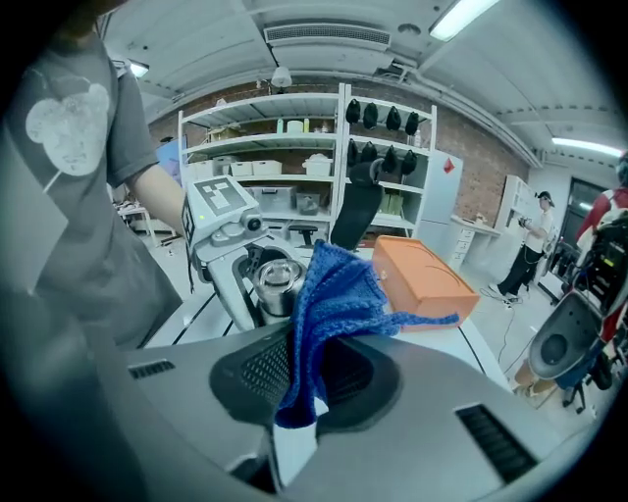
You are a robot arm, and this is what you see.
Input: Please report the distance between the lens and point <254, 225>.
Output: The depth is 0.18 m.
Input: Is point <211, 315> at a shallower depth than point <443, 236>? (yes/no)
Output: yes
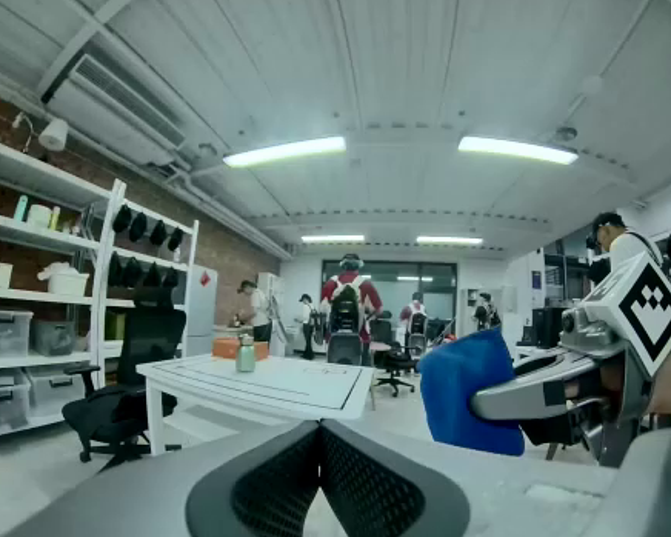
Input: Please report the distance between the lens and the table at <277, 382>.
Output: The depth is 0.70 m.
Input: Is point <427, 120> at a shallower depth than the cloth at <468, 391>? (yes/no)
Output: no
